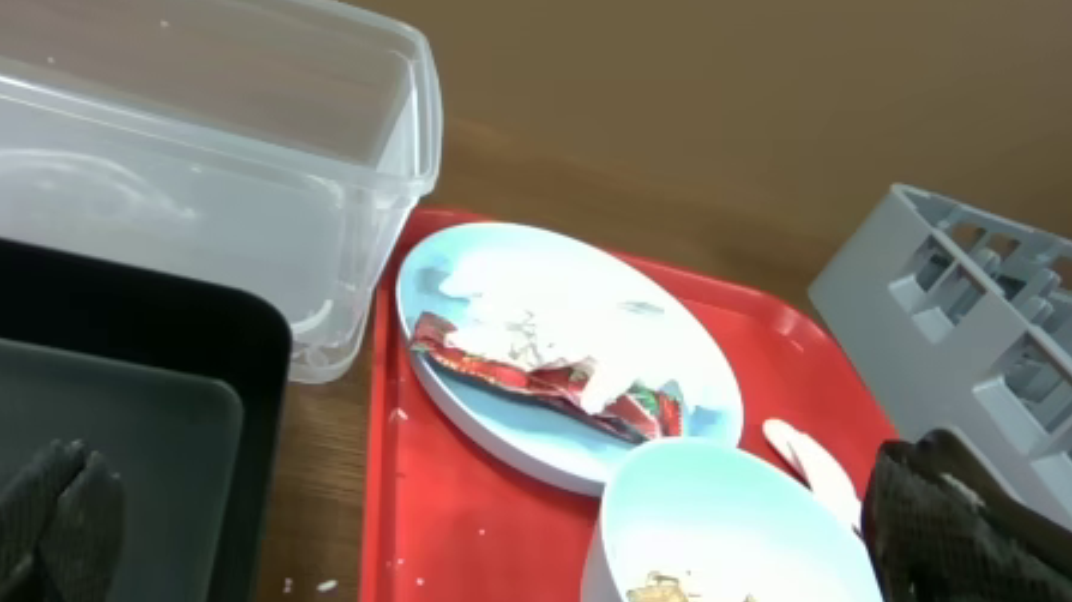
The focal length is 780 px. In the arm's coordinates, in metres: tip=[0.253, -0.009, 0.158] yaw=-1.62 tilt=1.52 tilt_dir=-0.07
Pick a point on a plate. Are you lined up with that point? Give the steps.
Plate: at (679, 344)
Going straight down, the gripper lands: below the image
Error right in the image ≈ 0.166 m
Error up in the image ≈ 0.269 m
Image right, in the arm's axes = (cos(yaw), sin(yaw)) = (cos(-1.62), sin(-1.62)) = (-0.049, -0.999)
Image up, in the arm's axes = (-sin(yaw), cos(yaw)) = (0.999, -0.049)
Move = error right × image right + error up × image up = 0.166 × (-0.049, -0.999) + 0.269 × (0.999, -0.049) = (0.261, -0.179) m
Goal = tip + move = (0.253, -0.009) + (0.261, -0.179) = (0.514, -0.188) m
Distance to move = √(0.261² + (-0.179)²) = 0.316 m
Lined up (within 0.02 m)? 0.316 ≥ 0.02, so no
